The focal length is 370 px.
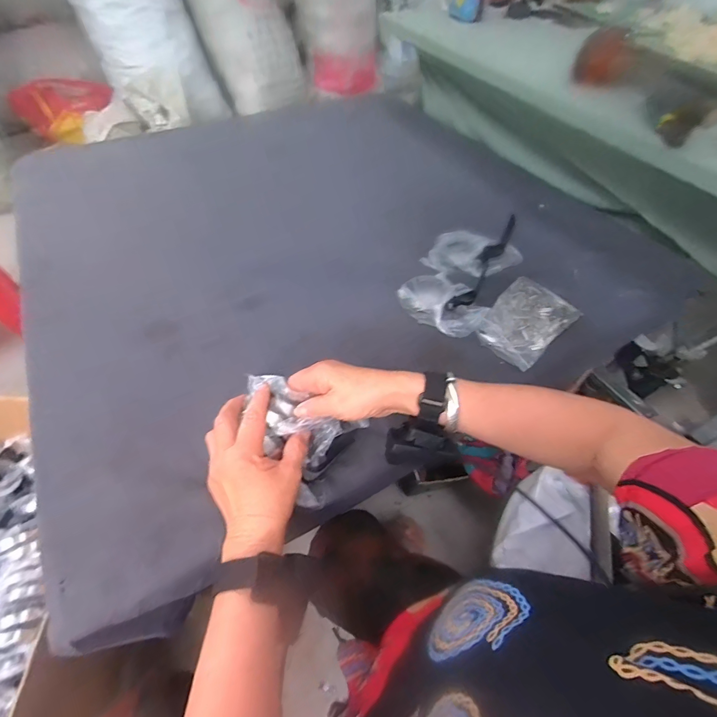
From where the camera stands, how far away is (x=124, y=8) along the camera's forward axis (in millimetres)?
1561

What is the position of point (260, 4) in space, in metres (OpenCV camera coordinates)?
(-0.432, -1.566, 1.648)

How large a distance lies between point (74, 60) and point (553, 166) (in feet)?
7.33

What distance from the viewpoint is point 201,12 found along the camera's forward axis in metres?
1.74

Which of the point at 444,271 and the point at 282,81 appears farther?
the point at 282,81

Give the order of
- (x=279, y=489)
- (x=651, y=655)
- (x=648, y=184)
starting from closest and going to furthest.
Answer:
(x=651, y=655)
(x=279, y=489)
(x=648, y=184)

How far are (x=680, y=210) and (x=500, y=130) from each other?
475 millimetres

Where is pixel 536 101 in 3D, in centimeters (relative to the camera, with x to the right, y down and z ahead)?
(35.9, -51.9, 75.2)

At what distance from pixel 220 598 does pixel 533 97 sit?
3.194 ft

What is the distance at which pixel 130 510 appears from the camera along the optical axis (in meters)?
0.37

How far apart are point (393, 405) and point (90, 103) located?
2.40 metres

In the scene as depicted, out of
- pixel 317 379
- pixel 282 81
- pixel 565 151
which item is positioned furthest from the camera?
pixel 282 81

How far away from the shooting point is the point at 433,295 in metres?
0.56

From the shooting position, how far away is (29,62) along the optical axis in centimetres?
174.8

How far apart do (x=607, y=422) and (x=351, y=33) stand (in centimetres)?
228.3

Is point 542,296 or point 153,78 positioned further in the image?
point 153,78

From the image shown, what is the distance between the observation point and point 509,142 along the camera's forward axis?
89.3 cm

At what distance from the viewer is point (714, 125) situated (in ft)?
1.60

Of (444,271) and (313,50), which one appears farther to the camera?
(313,50)

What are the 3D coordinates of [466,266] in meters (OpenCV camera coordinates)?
(0.165, -0.141, 0.569)

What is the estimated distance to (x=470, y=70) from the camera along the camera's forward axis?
0.87 m

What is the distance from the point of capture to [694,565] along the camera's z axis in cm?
20.3

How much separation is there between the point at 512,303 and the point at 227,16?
203.0 centimetres
